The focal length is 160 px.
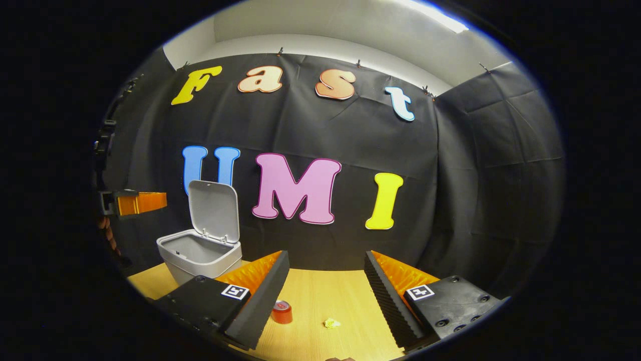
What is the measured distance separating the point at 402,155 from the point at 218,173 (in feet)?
2.710

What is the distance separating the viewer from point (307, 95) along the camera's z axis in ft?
2.047

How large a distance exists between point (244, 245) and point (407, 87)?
1409 mm

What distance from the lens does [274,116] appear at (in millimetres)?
596

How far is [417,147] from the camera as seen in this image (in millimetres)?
706

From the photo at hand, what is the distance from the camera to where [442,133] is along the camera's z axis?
2.397 feet

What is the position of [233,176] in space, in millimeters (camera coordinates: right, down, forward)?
(-360, -39, 577)

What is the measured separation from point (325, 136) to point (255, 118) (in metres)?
0.314

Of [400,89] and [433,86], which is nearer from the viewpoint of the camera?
[400,89]

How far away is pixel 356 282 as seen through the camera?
624 mm

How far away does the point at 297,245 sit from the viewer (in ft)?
2.147

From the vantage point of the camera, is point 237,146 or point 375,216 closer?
point 237,146

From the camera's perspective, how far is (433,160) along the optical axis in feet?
2.389

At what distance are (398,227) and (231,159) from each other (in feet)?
2.769

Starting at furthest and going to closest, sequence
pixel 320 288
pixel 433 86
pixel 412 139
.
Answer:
pixel 433 86, pixel 412 139, pixel 320 288

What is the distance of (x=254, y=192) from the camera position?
1.952 ft

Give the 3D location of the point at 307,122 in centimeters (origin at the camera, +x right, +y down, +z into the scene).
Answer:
(-6.0, -29.2, 61.2)

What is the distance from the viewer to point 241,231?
0.612m

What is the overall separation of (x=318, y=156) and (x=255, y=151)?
25.3cm

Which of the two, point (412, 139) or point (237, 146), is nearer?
point (237, 146)

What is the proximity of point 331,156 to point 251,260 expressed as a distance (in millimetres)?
674

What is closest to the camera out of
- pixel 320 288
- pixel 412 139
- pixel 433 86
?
pixel 320 288

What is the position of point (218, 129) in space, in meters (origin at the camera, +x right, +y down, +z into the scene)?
(-0.456, -0.278, 0.553)
